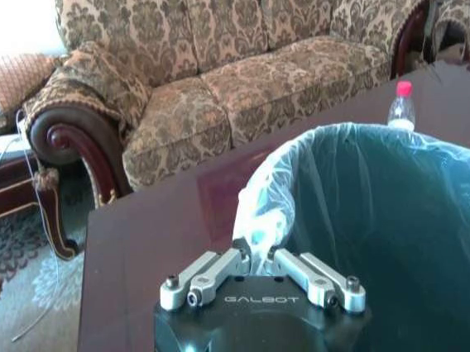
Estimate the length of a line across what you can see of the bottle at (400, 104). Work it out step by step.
Real span ≈ 5.4 cm
Endpoints: (392, 103), (413, 106)
Span in pixels = √((413 - 392)² + (106 - 103)²) = 21 px
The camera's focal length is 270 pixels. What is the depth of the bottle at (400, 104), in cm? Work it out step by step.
Distance = focal length · real span / span in pixels = 270 · 5.4 / 21 = 69.4 cm
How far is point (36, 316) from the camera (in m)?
1.270
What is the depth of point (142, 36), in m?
1.665
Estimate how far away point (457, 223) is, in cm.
25.2
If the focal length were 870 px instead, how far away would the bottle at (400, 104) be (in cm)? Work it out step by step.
Distance = focal length · real span / span in pixels = 870 · 5.4 / 21 = 223.7 cm
